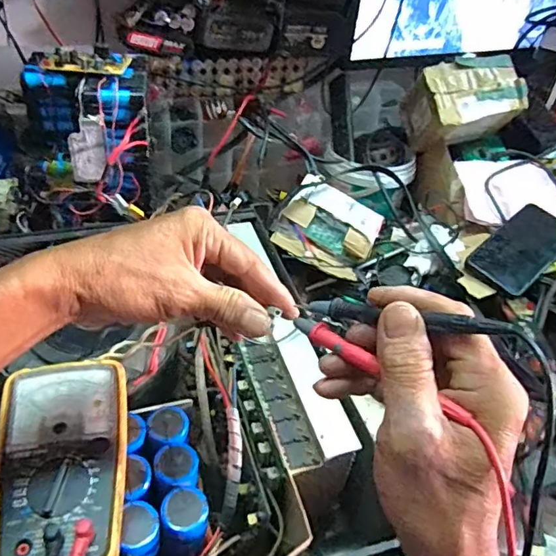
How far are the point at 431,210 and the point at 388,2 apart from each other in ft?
1.045

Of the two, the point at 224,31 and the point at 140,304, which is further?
the point at 224,31

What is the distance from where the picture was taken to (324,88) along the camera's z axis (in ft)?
2.728

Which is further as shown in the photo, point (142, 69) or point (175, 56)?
point (175, 56)

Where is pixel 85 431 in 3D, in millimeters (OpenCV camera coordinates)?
(-143, 112, 385)

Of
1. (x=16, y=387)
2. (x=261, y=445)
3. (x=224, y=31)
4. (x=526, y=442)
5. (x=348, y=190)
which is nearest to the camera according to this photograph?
(x=16, y=387)

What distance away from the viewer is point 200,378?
49.9cm

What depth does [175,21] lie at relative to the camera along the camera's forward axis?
683mm

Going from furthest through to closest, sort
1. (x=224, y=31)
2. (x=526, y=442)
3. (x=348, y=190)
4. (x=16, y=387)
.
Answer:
(x=348, y=190)
(x=224, y=31)
(x=526, y=442)
(x=16, y=387)

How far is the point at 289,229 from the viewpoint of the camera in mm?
738

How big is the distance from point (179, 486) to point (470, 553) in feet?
0.747

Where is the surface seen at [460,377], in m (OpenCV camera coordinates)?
(0.091, 0.049, 0.273)

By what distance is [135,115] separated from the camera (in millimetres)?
575

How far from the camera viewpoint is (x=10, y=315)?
0.279 meters

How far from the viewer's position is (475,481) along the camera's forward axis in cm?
25.5

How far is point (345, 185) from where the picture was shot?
2.596ft

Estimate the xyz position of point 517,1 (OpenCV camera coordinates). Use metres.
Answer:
(0.402, -0.467, 0.868)

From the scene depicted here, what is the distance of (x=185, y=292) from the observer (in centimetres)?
31.2

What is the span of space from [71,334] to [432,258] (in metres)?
0.479

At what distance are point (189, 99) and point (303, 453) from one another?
548 millimetres

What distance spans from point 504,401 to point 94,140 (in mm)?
500

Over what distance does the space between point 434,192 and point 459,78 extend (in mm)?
165

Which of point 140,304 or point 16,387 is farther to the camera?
point 16,387
